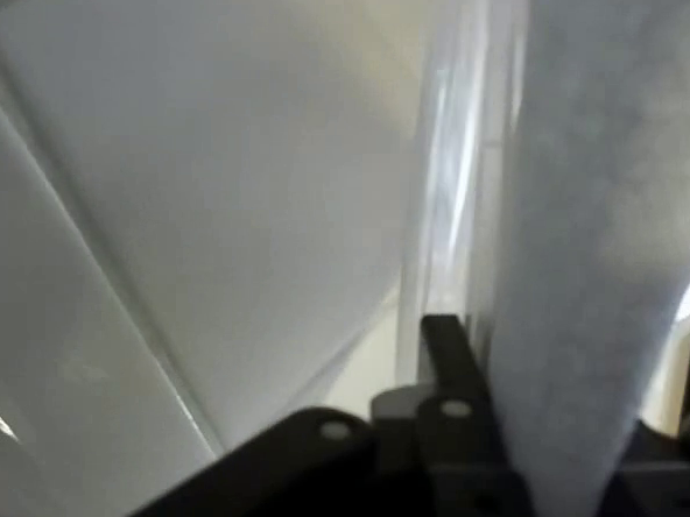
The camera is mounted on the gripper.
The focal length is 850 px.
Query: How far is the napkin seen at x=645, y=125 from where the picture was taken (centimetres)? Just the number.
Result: 11.3
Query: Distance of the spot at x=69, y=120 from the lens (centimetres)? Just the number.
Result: 19.7
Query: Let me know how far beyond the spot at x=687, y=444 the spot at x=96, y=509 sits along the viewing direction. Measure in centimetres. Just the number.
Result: 12.0
